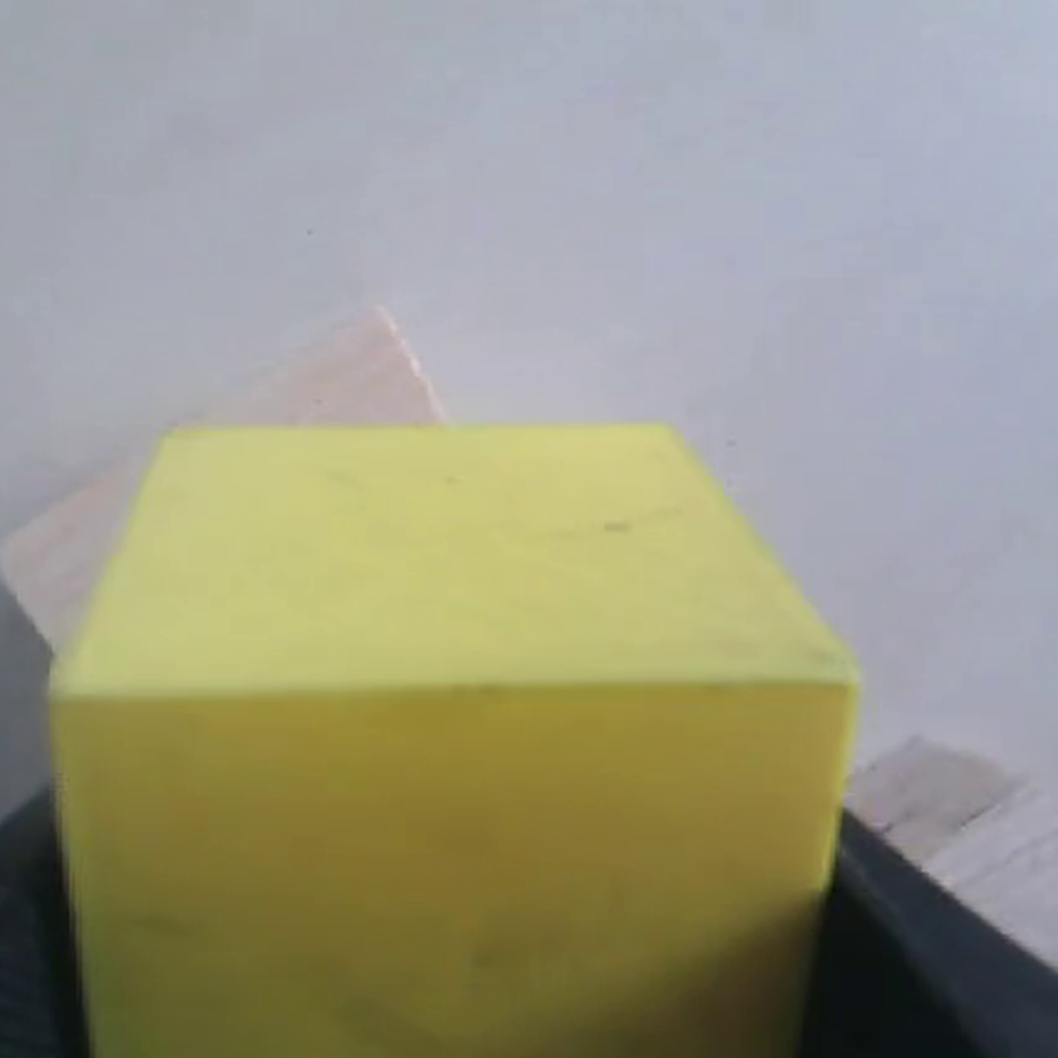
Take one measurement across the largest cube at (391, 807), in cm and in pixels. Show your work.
True size: about 5.4 cm
Edge pixels: (60, 807), (836, 807)
Apparent size = 836 - 60 = 776 px
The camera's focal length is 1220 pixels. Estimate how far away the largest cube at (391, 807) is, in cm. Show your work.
Distance from the camera = focal length * true size / apparent size = 1220 * 5.4 / 776 = 8.5 cm
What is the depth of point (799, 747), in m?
0.09
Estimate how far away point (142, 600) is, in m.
0.09
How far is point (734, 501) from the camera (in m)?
0.30
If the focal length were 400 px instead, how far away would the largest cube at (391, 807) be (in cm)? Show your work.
Distance from the camera = focal length * true size / apparent size = 400 * 5.4 / 776 = 2.8 cm
